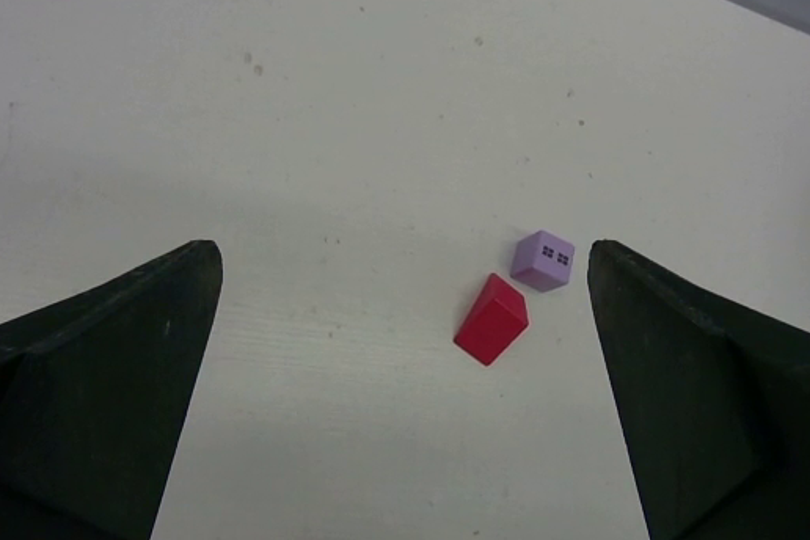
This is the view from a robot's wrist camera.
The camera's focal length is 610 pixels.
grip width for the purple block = 1.5 inches.
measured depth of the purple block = 16.2 inches.
